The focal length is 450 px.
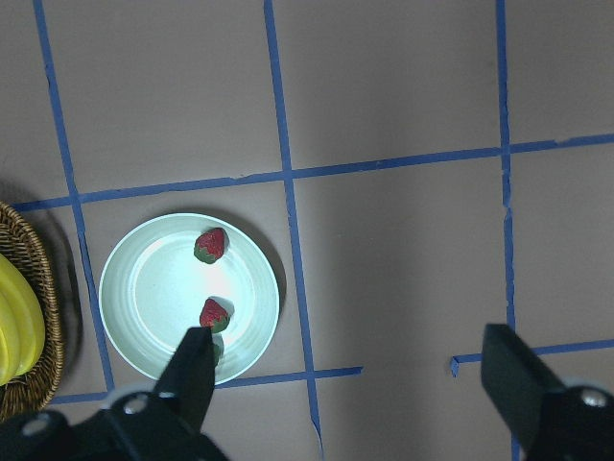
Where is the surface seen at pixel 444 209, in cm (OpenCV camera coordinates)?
(14.3, -2.1, 49.6)

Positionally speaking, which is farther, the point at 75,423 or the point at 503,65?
the point at 75,423

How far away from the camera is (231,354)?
513mm

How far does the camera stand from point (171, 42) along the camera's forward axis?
0.47 m

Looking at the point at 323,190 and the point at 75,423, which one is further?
the point at 75,423

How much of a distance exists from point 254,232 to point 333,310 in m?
0.13

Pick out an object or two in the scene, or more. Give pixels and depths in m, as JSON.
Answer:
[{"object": "plate", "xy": [144, 288], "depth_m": 0.504}]

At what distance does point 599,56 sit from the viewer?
470 mm

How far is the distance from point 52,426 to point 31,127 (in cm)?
48.4

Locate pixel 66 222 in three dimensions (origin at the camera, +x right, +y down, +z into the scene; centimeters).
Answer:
(-27.6, -0.7, 49.8)

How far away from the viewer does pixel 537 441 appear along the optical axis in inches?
3.52

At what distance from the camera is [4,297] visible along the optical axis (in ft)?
1.47

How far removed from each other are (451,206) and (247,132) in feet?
0.78

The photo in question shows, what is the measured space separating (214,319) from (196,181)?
0.15 metres

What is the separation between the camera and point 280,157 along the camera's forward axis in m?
0.49

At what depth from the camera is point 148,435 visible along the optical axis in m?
0.09

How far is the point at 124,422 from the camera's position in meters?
0.10
